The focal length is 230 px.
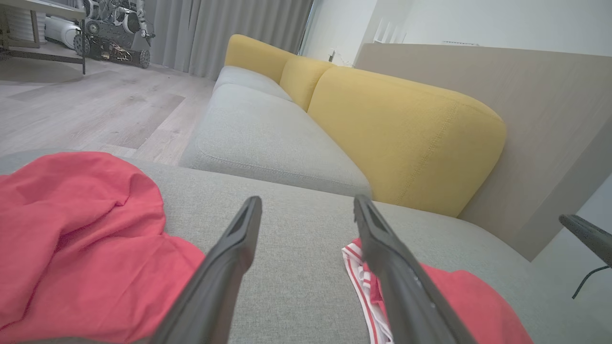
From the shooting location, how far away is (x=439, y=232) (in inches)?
19.28

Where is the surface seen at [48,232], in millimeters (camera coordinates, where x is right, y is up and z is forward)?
(-185, -36, 158)

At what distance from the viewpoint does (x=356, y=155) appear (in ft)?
3.097

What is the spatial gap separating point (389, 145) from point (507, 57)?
521 mm

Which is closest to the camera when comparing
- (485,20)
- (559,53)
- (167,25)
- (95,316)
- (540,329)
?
(95,316)

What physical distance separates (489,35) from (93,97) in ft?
7.511

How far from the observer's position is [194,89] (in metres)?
2.472

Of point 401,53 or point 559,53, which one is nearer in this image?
point 559,53

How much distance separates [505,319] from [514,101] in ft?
2.594

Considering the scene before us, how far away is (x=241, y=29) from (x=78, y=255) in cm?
366.5

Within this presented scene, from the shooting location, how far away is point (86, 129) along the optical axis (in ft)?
3.534

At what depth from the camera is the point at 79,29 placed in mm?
2146

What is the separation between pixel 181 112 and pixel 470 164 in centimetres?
179.9

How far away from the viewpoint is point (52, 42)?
225.5 centimetres

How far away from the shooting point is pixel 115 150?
39.79 inches

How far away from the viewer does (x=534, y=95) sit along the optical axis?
683 mm

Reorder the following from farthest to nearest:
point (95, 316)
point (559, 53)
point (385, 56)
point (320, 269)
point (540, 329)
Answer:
point (385, 56), point (559, 53), point (540, 329), point (320, 269), point (95, 316)

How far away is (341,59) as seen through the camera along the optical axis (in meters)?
2.002

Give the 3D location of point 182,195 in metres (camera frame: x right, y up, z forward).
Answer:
(-0.171, -0.019, 0.323)

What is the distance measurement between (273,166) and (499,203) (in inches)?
28.40

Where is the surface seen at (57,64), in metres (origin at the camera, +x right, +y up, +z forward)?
(-1.971, 0.935, 1.732)

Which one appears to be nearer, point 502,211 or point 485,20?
point 502,211

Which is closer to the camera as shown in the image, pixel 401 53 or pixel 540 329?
pixel 540 329
